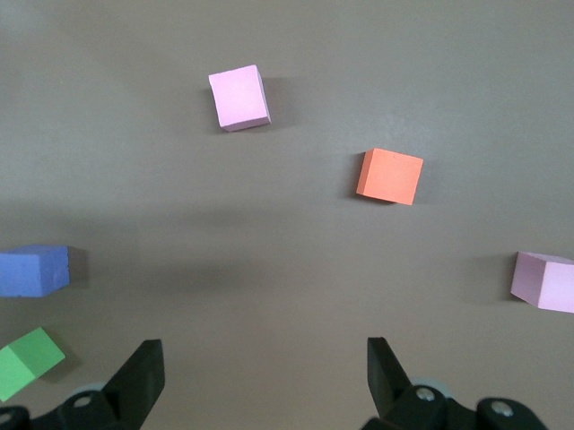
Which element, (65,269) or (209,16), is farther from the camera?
(65,269)

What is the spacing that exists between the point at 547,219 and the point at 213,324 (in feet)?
1.641

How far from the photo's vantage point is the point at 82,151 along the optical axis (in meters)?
0.490

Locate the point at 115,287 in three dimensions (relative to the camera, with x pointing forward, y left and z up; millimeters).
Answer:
(512, 258, -105)

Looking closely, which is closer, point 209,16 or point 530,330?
point 209,16

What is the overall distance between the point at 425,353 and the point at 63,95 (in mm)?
639

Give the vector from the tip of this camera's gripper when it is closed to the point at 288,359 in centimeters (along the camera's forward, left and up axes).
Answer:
(35.3, -1.0, -15.4)

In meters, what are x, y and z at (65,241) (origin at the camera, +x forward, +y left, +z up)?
(0.507, 0.329, -0.037)

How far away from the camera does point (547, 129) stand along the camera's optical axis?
468 mm

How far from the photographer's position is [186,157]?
487 mm

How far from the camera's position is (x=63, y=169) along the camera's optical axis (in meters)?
0.494

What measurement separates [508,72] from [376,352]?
0.485m

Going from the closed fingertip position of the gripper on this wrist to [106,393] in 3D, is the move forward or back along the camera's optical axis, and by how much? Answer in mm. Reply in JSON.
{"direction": "back", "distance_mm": 52}

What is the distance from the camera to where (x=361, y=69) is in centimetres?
46.7

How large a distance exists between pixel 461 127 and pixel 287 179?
249 mm

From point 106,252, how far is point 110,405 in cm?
45.4

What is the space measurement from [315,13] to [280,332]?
44.9cm

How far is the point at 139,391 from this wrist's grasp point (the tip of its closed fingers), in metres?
0.059

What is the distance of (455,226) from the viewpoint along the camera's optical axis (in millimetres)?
487

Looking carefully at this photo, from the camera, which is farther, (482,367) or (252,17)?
(482,367)

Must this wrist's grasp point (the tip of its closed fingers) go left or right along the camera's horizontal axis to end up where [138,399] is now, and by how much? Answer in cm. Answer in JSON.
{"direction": "left", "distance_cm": 4.4}

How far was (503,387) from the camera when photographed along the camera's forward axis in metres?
0.512

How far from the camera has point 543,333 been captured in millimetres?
501

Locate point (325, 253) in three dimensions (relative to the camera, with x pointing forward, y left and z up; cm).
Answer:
(49.7, -5.1, -5.2)

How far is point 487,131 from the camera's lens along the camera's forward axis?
0.471 meters
